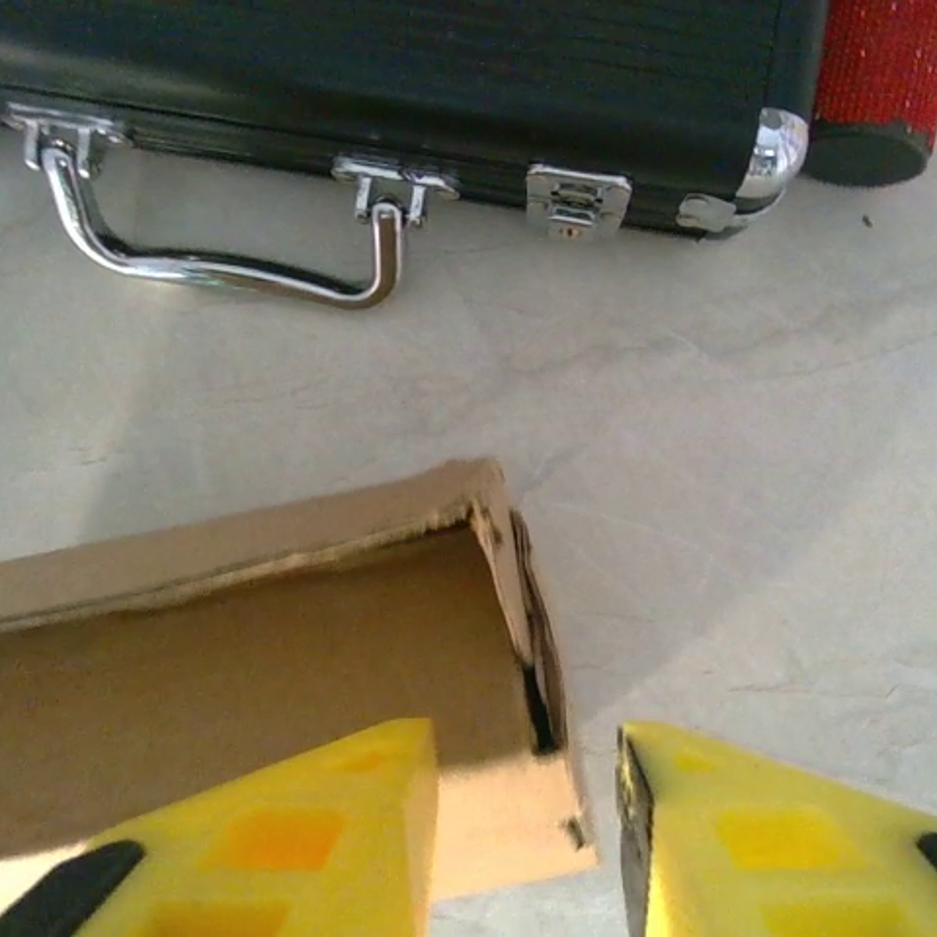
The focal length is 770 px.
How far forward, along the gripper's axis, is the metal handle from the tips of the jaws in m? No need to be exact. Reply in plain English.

0.16 m from the fingertips.

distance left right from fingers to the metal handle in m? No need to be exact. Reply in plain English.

Best guess: 0.13 m left.

